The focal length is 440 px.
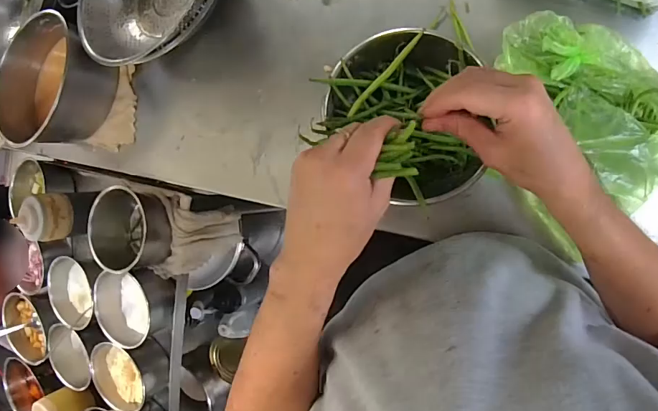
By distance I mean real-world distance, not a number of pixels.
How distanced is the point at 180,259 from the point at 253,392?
309mm

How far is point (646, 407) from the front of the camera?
159mm

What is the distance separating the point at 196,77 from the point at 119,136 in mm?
147

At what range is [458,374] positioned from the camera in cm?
22.8

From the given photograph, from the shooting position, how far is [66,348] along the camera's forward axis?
64.9cm

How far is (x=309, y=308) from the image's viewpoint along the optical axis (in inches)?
12.88

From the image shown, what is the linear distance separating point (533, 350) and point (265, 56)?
17.24 inches

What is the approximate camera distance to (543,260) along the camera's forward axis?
14.83 inches

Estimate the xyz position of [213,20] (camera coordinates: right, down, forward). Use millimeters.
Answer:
(-154, -246, 533)

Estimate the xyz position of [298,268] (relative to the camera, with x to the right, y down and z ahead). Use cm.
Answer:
(-2.2, 4.6, 32.3)

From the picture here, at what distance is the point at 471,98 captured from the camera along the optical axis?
0.276 m

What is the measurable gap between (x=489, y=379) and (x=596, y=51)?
13.76 inches

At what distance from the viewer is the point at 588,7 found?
40.7cm

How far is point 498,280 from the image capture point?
0.321 meters

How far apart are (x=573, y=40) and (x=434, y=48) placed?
0.150 m

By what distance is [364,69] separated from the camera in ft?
1.430

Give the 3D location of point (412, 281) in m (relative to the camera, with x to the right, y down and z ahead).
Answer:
(0.068, 0.062, 0.350)
